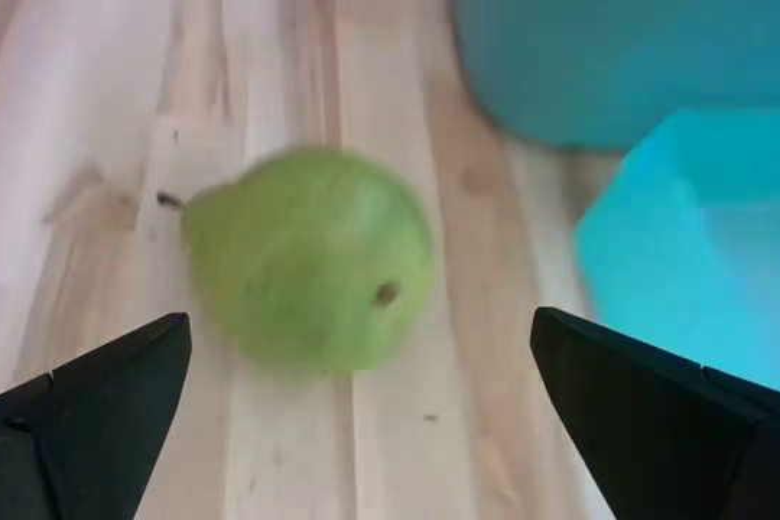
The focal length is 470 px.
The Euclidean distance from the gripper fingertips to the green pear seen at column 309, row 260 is 4 centimeters.
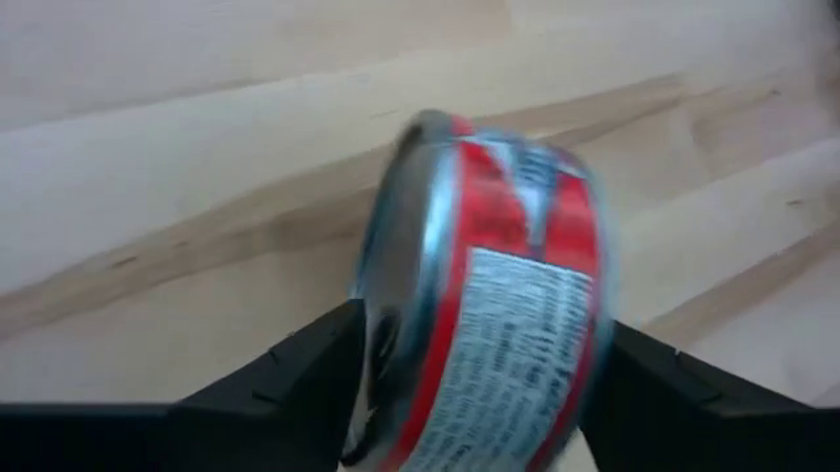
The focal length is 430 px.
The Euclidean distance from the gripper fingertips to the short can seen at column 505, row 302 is 4 centimeters.
